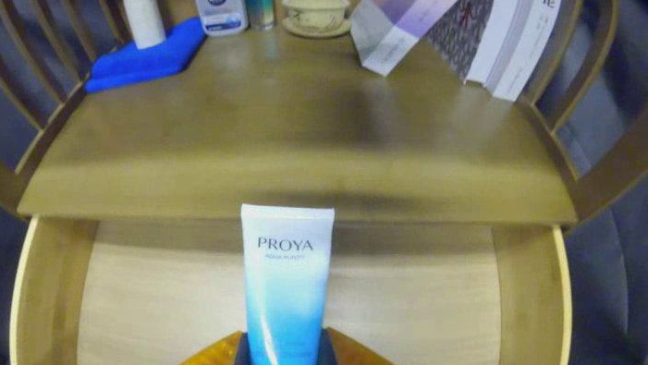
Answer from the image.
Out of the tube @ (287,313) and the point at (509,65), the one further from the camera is the point at (509,65).
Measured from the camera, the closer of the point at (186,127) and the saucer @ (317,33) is the point at (186,127).
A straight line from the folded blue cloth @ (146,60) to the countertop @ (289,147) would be 23 centimetres long.
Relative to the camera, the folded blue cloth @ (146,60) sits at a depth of 27 centimetres.
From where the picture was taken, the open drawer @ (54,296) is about 18 centimetres away.
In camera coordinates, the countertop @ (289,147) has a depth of 22 centimetres.
